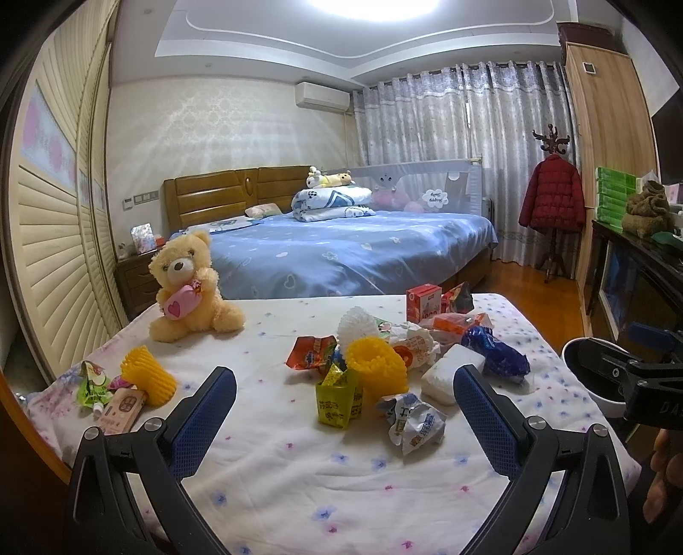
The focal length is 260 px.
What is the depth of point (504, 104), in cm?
174.2
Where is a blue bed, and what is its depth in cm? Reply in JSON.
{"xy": [342, 256], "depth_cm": 74.4}
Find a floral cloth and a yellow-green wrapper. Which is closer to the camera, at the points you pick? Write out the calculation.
Floral cloth: at (299, 478), depth ≈ 19.5 cm
Yellow-green wrapper: at (337, 395), depth ≈ 25.3 cm
Depths: 19.5 < 25.3
Answer: floral cloth
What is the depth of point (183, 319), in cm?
43.5
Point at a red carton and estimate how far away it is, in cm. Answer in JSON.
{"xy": [423, 302], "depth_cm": 36.7}
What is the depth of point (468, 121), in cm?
209.1
